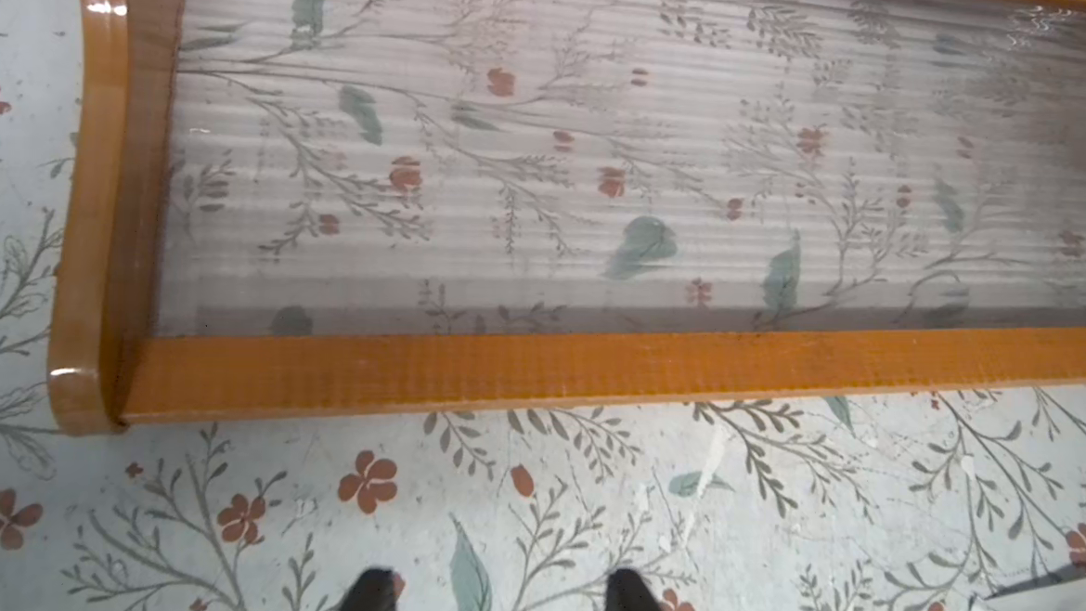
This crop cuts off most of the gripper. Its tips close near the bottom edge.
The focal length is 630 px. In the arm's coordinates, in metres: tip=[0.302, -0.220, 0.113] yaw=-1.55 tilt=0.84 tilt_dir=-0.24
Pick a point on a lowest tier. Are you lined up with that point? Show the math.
Lowest tier: at (665, 154)
Where the gripper would land if it went straight down: (403, 538)
Gap right in the picture ≈ 0.097 m
Gap up in the picture ≈ 0.127 m
Picture right, in the arm's axes = (cos(yaw), sin(yaw)) = (cos(-1.55), sin(-1.55)) = (0.021, -1.000)
Picture up, in the arm's axes = (-sin(yaw), cos(yaw)) = (1.000, 0.021)
Move = gap right * picture right + gap up * picture up = 0.097 * (0.021, -1.000) + 0.127 * (1.000, 0.021) = (0.129, -0.094) m
Target = tip + move = (0.302, -0.220) + (0.129, -0.094) = (0.431, -0.314) m
Distance to move = sqrt(0.129^2 + (-0.094)^2) = 0.160 m
Lined up (within 0.02 m)? 0.160 >= 0.02, so no
